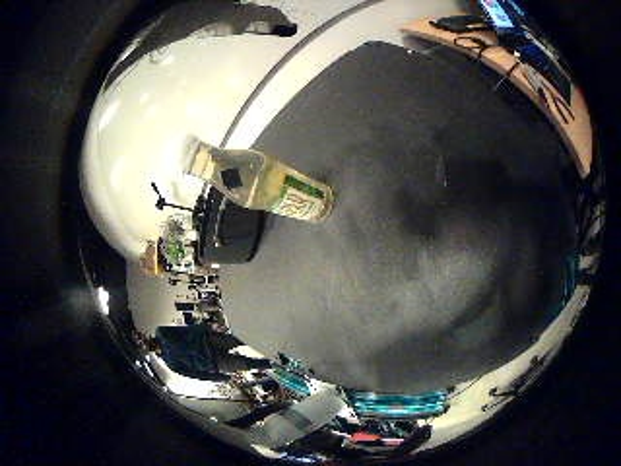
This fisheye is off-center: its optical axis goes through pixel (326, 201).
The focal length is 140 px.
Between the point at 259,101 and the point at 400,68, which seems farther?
the point at 259,101

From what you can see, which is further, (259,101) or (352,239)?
(259,101)

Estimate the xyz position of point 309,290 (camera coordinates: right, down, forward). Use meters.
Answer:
(-0.051, 0.158, 0.228)

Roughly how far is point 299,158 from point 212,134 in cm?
62.6

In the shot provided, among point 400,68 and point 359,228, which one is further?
point 400,68

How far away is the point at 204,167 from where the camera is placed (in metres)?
0.111

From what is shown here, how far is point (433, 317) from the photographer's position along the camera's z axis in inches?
4.66

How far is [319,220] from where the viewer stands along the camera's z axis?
243 millimetres

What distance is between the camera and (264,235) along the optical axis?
358 millimetres

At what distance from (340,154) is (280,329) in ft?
1.280

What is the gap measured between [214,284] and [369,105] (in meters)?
2.850

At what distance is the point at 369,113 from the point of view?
0.846 feet

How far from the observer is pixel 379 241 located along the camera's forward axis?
0.186 meters

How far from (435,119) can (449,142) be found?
0.048 m

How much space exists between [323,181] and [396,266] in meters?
0.189

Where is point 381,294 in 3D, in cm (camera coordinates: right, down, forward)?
(5.3, 12.1, 16.4)

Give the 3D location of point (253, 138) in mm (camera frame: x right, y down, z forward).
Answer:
(-446, -308, 668)

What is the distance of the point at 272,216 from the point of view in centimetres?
35.6

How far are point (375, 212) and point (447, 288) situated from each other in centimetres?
13.1

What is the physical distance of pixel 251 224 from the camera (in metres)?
0.344

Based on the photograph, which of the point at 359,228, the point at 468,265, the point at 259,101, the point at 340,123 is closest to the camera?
the point at 468,265

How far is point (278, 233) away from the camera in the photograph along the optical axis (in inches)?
12.70

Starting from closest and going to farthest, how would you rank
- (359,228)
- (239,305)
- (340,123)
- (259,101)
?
(359,228), (340,123), (239,305), (259,101)
